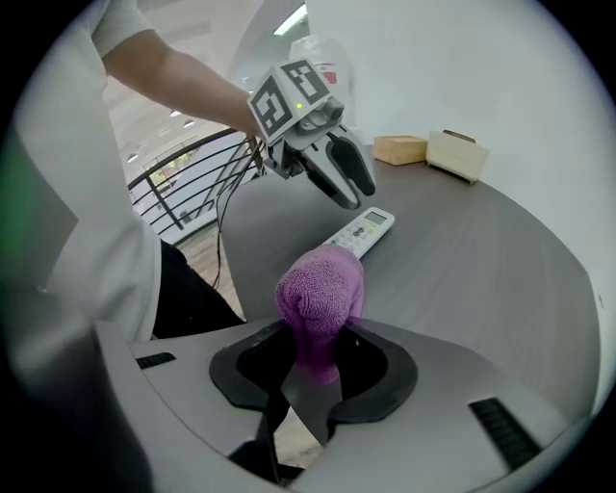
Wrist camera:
distance the point at [417, 225] to the cloth at [320, 288] (inches): 9.4
the cloth at [320, 288] depth (from camera) (inches): 3.1
less depth (the point at [371, 236] vs the point at [199, 162]): point at [371, 236]
closer to viewer the point at [209, 168] vs the point at [372, 275]: point at [372, 275]
camera-to-point at [208, 246] distance (inches): 59.3
the point at [229, 263] distance to camera (inches): 8.7
